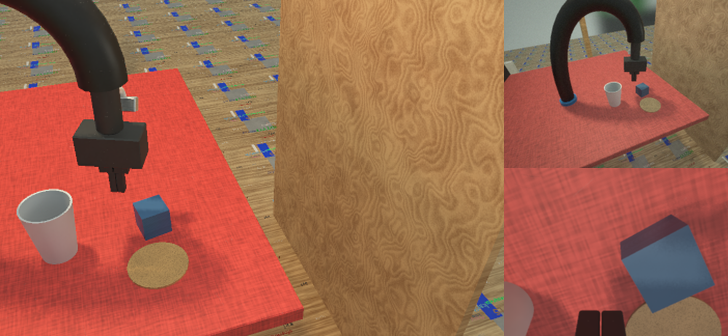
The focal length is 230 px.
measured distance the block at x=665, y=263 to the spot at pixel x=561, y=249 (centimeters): 10
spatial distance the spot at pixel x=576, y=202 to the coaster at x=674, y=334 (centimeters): 16
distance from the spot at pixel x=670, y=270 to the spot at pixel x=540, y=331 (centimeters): 16
